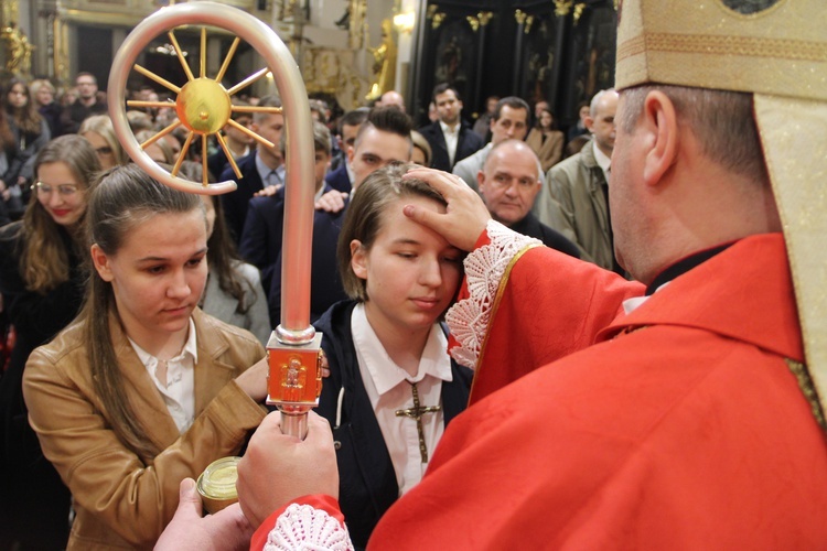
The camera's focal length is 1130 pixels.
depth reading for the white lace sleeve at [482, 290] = 1133 millimeters
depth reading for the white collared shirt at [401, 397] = 1210 millimeters
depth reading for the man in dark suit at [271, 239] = 1962 millimeters
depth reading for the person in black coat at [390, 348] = 1225 millimeters
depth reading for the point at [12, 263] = 1670 millimeters
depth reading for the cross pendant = 1193 millimeters
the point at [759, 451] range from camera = 792 millimeters
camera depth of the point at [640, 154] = 882 millimeters
